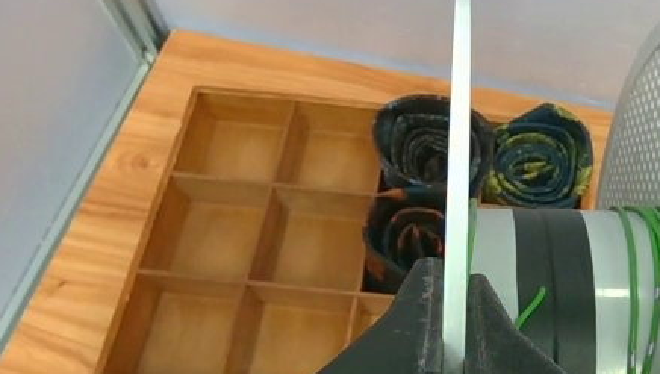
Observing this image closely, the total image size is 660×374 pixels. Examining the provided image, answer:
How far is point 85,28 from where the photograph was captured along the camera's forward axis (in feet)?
2.093

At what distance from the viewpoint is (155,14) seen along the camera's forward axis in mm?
697

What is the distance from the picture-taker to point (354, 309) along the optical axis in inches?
19.34

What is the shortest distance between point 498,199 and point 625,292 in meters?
0.370

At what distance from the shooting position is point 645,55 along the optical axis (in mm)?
186

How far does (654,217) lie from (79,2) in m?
0.577

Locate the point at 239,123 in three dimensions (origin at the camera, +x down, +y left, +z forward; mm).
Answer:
(-58, 79, 628)

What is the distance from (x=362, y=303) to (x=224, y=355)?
10.4cm

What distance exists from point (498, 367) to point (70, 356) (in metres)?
0.527

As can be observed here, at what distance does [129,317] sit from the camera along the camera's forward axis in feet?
1.705

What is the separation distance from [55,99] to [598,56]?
47.5cm

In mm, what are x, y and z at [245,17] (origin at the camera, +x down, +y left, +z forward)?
(-163, 77, 660)

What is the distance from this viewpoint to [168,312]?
55.2 cm

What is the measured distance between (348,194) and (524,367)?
1.478 feet

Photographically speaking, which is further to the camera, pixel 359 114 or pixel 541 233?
pixel 359 114

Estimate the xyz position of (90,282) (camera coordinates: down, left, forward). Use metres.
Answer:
(0.079, 0.192, 0.581)

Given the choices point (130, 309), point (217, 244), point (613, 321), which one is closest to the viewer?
point (613, 321)

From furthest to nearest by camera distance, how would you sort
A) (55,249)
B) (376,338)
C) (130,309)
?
1. (55,249)
2. (130,309)
3. (376,338)

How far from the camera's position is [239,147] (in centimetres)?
61.8

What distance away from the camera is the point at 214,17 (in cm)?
67.7

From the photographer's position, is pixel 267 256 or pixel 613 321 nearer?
pixel 613 321

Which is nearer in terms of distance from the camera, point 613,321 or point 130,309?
point 613,321

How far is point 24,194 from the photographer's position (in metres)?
0.609
